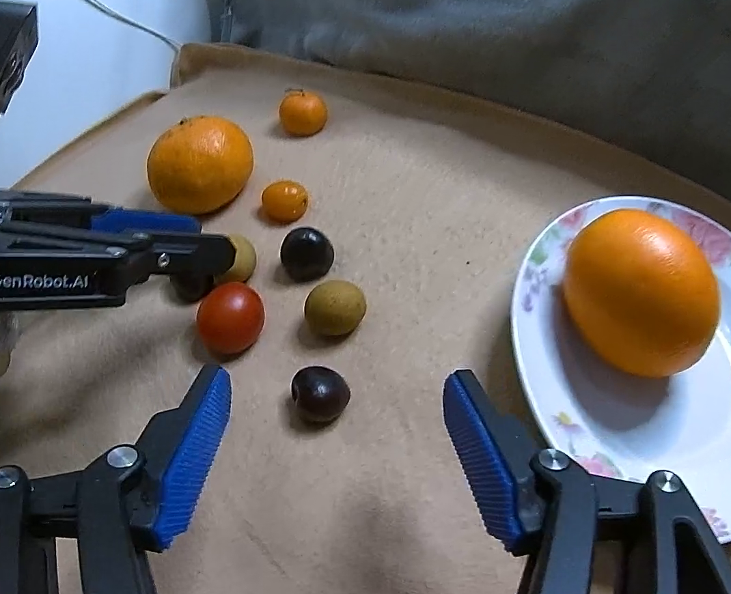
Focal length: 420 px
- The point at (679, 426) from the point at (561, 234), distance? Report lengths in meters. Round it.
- It's about 0.11 metres.
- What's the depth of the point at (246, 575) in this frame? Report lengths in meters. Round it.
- Approximately 0.13 metres.
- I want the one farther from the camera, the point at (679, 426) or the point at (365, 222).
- The point at (365, 222) is further.
